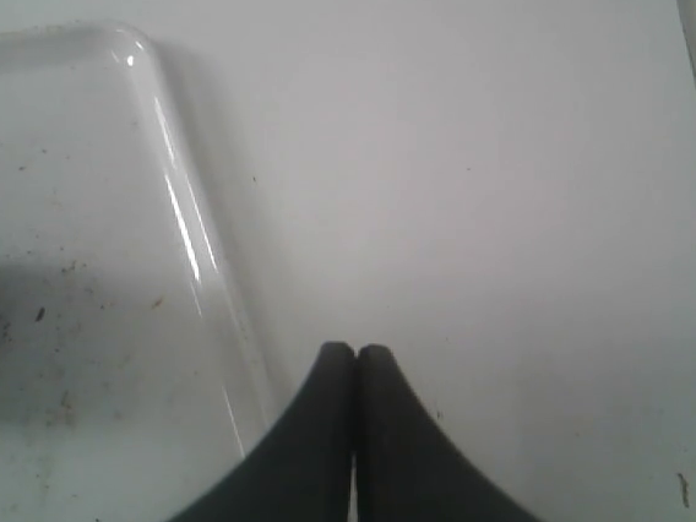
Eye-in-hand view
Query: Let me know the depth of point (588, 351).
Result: approximately 292 millimetres
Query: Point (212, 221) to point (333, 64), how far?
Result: approximately 119 millimetres
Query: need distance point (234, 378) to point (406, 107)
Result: approximately 171 millimetres
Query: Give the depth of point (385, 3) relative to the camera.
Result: approximately 355 millimetres
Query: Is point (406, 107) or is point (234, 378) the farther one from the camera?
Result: point (406, 107)
